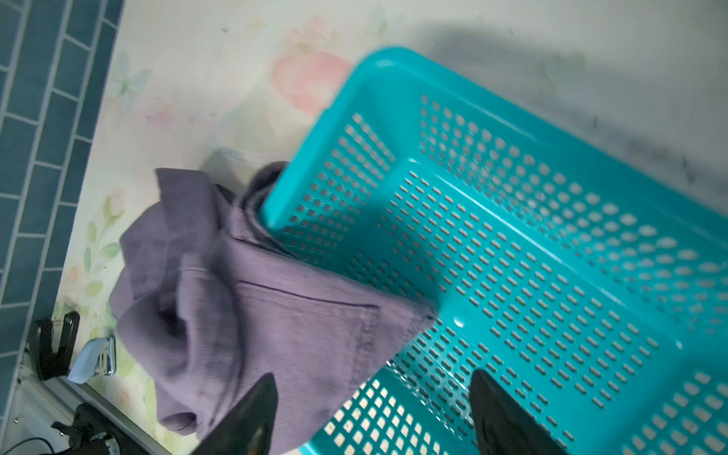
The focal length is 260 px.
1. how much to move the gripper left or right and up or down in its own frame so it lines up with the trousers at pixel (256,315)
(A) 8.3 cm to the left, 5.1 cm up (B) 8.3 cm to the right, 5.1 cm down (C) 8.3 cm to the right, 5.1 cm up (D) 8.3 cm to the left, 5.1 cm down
D
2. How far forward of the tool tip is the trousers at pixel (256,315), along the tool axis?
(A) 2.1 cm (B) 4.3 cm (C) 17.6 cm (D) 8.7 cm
D
